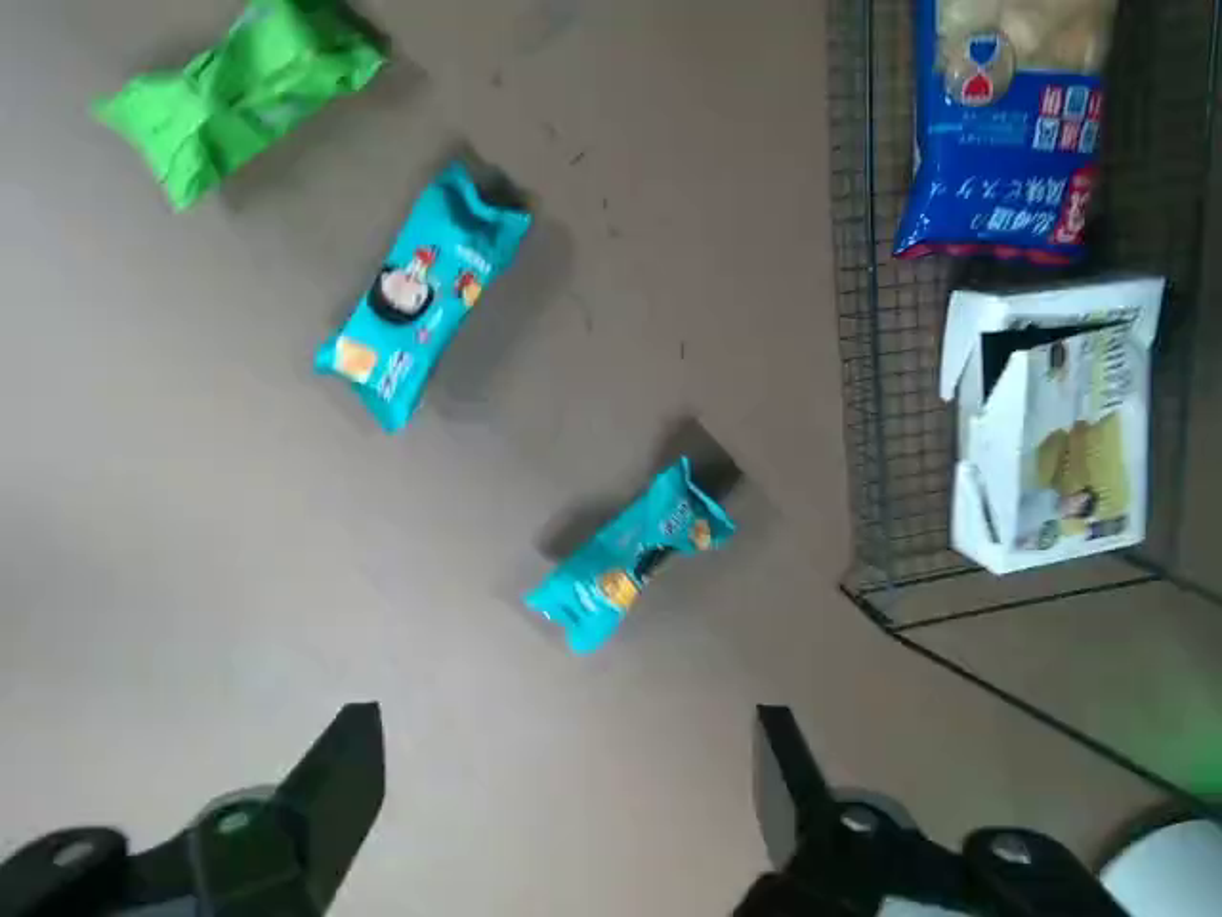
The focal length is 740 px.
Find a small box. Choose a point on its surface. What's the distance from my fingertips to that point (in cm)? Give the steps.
Where the fingertips would meet: at (573, 721), depth ≈ 15.6 cm
Small box: at (1047, 425), depth ≈ 39.1 cm
Ahead = object depth - fingertip depth = 39.1 - 15.6 = 23.5 cm
Right of the fingertips ≈ 23.9 cm
Down from the fingertips ≈ -7.4 cm
Total distance = √(ahead² + right² + down²) = √(23.5² + 23.9² + (-7.4)²) = 34.3 cm
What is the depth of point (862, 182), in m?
0.41
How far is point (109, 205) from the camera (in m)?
0.37
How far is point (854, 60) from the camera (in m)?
0.39
